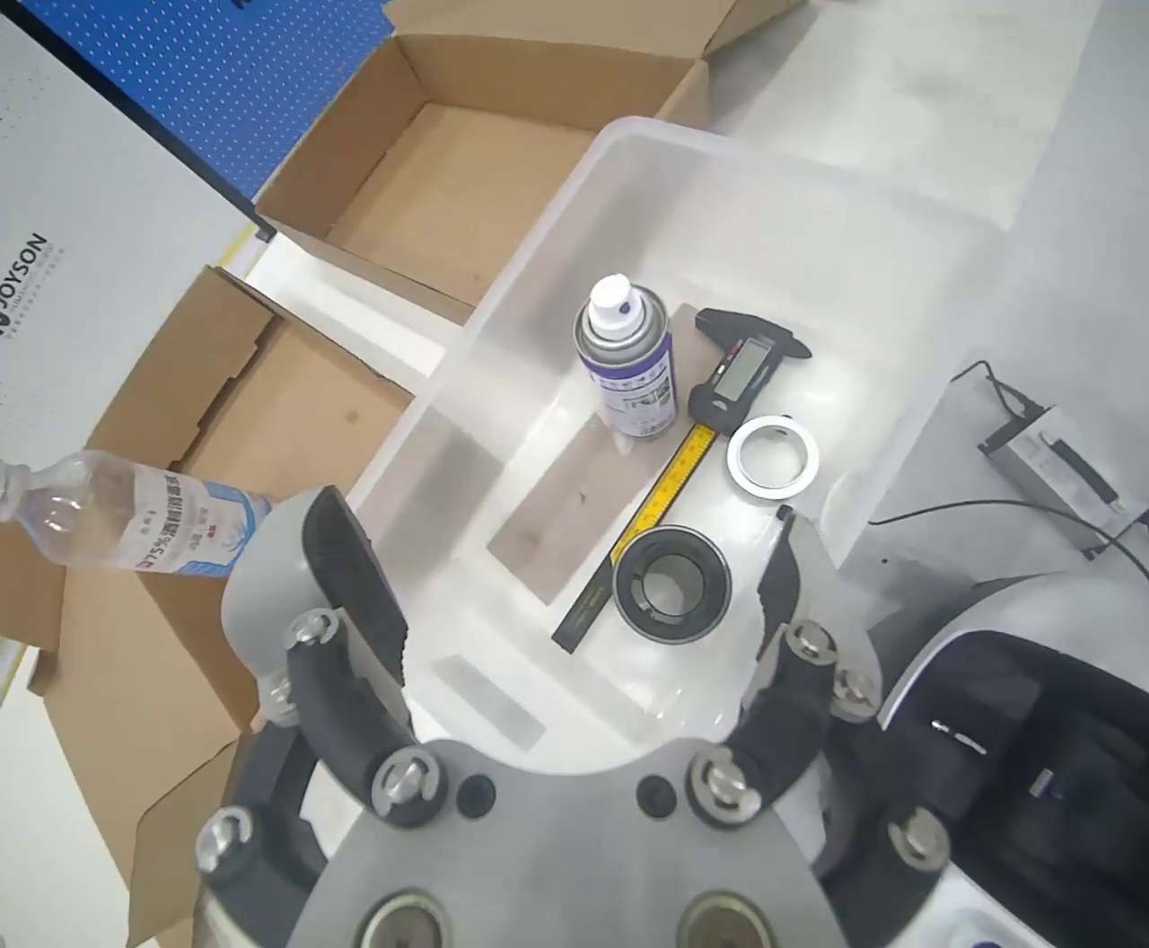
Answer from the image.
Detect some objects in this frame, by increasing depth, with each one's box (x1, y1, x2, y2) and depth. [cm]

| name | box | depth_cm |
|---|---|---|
| black plastic part | [822, 804, 941, 948] | 5.5 |
| black plastic part | [204, 725, 327, 948] | 5.8 |
| black plastic part | [636, 775, 677, 820] | 6.1 |
| black plastic part | [456, 775, 496, 820] | 6.1 |
| black plastic part | [287, 628, 416, 809] | 7.1 |
| black plastic part | [724, 642, 835, 807] | 7.1 |
| spray can | [574, 274, 677, 437] | 18.3 |
| white ring | [726, 415, 820, 501] | 24.4 |
| black plastic part | [551, 554, 613, 654] | 25.7 |
| black plastic part | [688, 309, 811, 436] | 26.7 |
| cardboard box | [0, 270, 410, 948] | 28.2 |
| translucent plastic bin | [352, 118, 996, 771] | 29.8 |
| cardboard box | [257, 0, 798, 323] | 39.6 |

